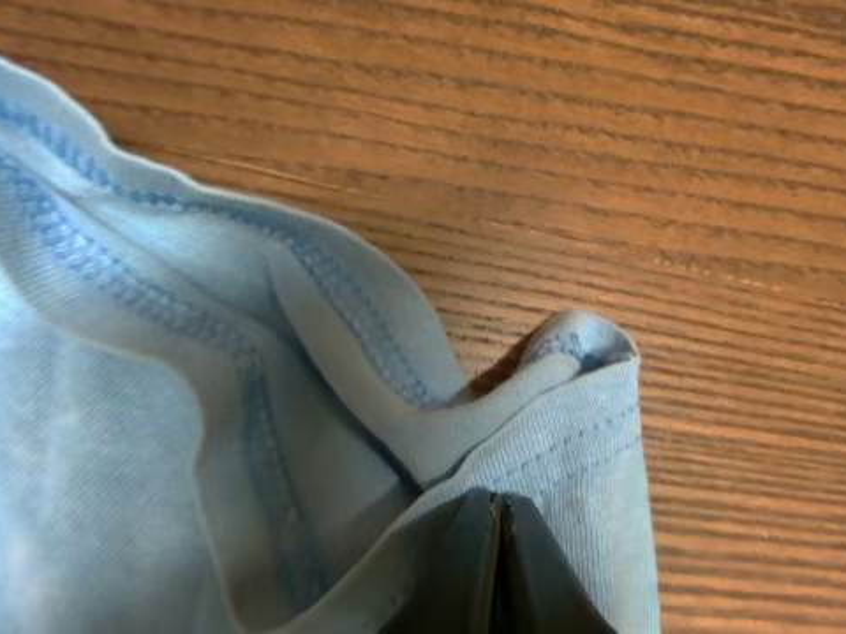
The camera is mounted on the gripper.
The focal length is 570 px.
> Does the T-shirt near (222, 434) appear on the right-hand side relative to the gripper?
Nope.
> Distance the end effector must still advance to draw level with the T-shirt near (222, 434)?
Estimated 1.3 centimeters.
